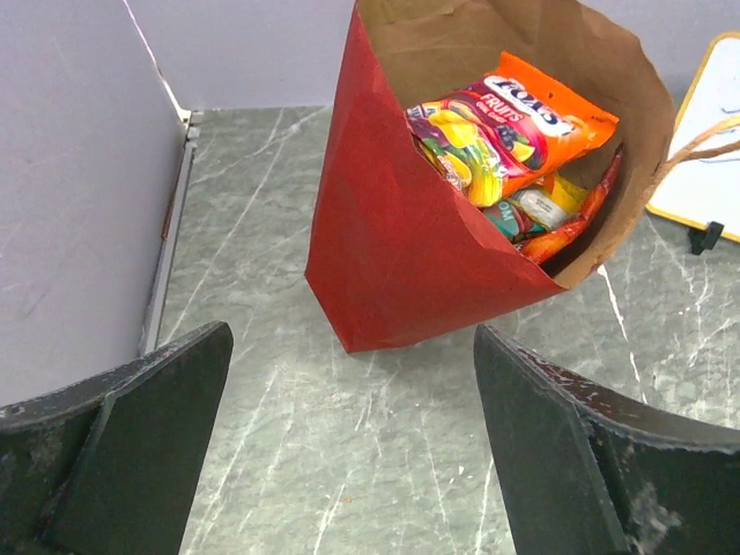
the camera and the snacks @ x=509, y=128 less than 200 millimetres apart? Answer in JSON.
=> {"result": false}
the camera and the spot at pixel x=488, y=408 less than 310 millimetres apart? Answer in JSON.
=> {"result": true}
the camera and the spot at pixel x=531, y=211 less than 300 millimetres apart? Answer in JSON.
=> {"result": false}
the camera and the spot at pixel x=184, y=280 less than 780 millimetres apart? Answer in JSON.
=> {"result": true}
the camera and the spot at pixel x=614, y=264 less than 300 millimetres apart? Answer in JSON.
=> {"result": false}
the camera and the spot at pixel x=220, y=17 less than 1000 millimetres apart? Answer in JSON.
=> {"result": true}
